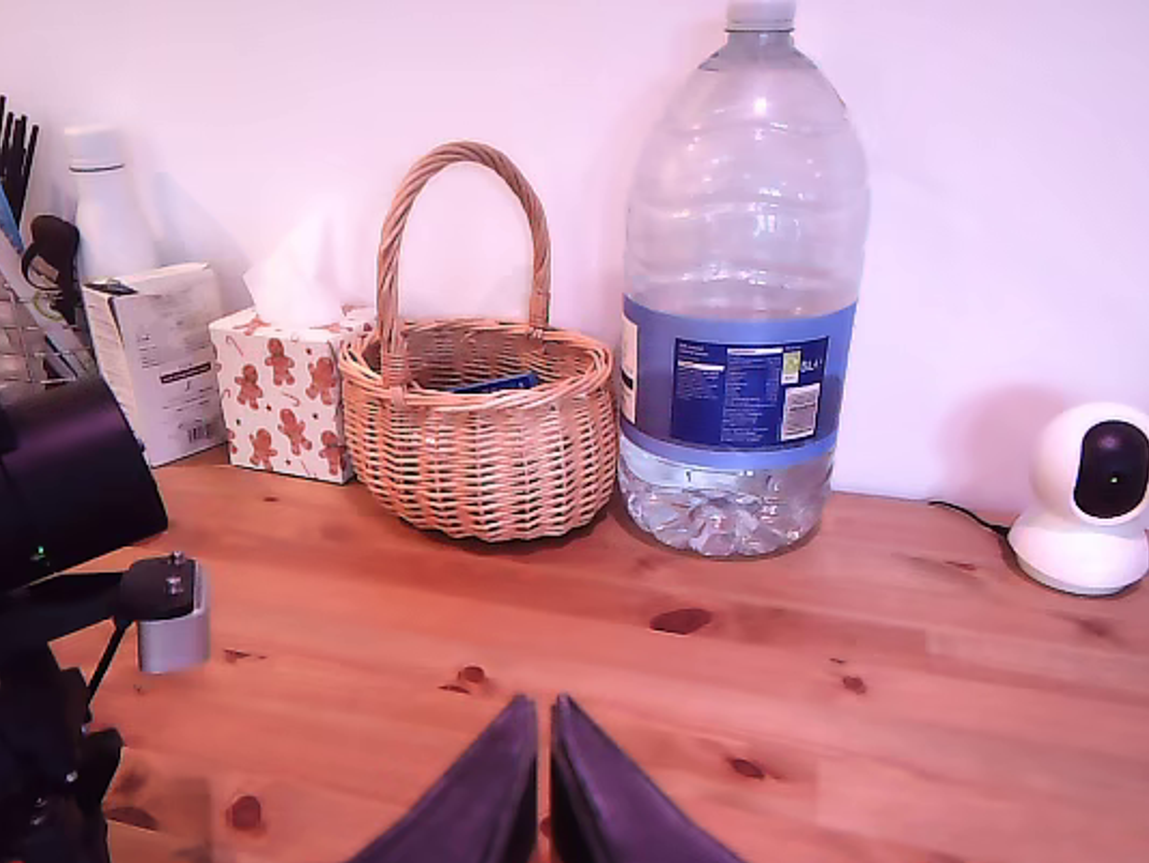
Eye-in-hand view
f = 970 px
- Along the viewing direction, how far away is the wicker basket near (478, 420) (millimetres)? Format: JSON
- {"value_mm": 644}
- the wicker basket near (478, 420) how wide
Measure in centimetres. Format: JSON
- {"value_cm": 18.2}
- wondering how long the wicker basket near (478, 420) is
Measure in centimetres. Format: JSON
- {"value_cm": 27.4}
